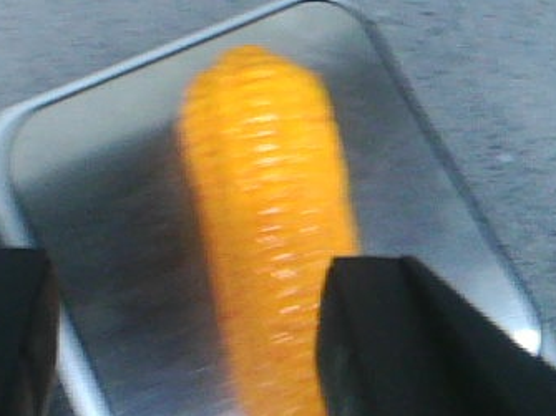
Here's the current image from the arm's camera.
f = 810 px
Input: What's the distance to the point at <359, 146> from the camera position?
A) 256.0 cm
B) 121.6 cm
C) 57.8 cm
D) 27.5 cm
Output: D
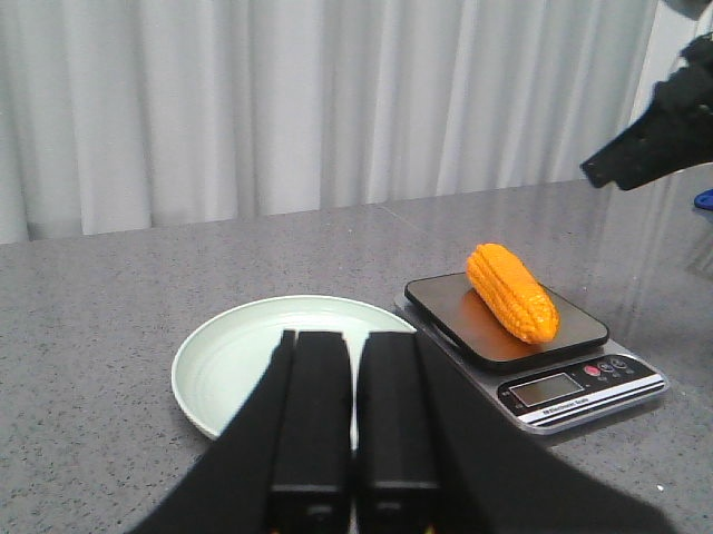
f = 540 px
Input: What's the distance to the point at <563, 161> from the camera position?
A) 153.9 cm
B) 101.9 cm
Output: B
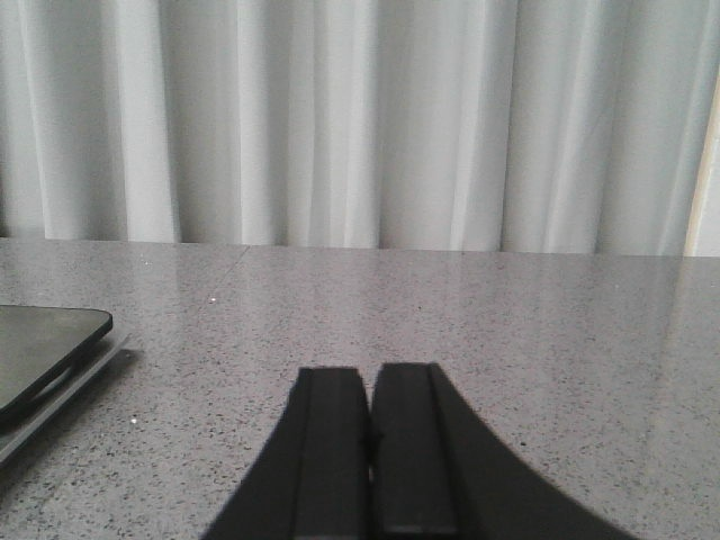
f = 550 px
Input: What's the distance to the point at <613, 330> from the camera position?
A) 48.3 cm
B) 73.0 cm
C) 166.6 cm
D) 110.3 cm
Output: A
